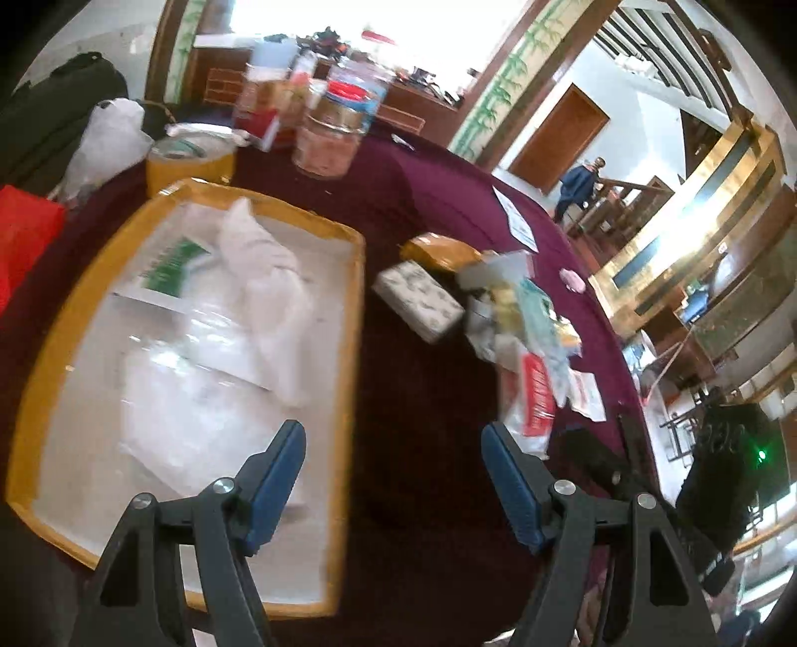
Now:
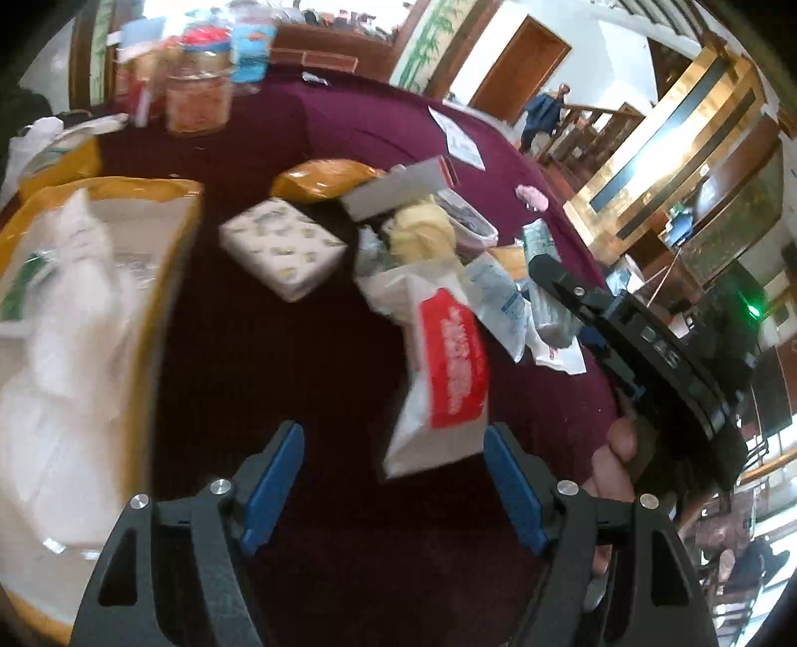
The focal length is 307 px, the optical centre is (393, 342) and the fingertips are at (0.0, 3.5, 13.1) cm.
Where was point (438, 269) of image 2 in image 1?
[529, 338]
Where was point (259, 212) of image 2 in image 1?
[405, 270]
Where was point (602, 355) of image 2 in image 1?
[621, 410]
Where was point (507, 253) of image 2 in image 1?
[558, 328]
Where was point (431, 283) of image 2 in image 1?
[526, 347]
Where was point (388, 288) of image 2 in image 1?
[503, 346]
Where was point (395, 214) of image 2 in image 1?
[492, 291]
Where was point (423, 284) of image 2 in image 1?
[524, 347]
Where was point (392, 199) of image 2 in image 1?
[492, 280]
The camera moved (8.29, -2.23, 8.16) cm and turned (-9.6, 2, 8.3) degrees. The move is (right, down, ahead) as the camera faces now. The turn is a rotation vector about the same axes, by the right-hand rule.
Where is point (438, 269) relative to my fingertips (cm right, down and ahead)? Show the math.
Match in image 1: (529, 338)
Lens distortion: too large to triangulate
Estimated depth ≈ 17.7 cm
Right of the camera = (x - centre x) * depth / focal length = (438 - 393) * 17.7 / 307 = 2.6 cm
Down from the camera = (y - centre y) * depth / focal length = (269 - 342) * 17.7 / 307 = -4.2 cm
Offset = (right, down, depth) - fingertips = (2.6, -4.2, 17.7) - (0.0, 3.5, 13.1) = (2.6, -7.7, 4.6) cm
Between the fingers? no
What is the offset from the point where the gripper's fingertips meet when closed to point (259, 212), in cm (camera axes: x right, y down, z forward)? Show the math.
Match in image 1: (405, 270)
Lens distortion: too large to triangulate
Estimated depth ≈ 18.6 cm
Right of the camera ≈ -9.4 cm
Down from the camera ≈ -9.1 cm
Offset = (right, down, depth) - fingertips = (-9.4, -9.1, 18.6) - (0.0, 3.5, 13.1) = (-9.4, -12.6, 5.5) cm
Between the fingers? no
